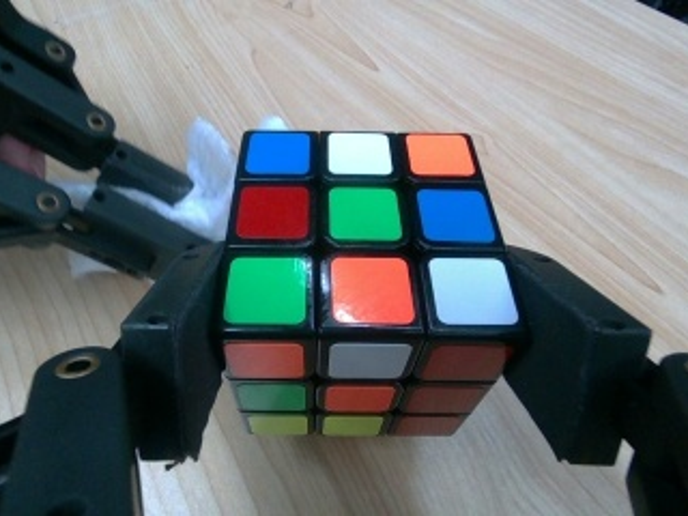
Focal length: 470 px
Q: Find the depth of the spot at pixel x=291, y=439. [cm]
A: 14.6 centimeters
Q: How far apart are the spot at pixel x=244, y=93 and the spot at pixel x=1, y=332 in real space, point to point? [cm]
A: 16.3 centimeters
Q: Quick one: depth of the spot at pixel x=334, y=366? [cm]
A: 8.1 centimeters
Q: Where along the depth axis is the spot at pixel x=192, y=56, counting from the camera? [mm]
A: 271 millimeters
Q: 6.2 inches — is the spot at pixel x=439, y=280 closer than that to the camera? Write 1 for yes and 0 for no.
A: 1
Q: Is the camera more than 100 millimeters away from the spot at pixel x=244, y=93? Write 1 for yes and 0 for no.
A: 1
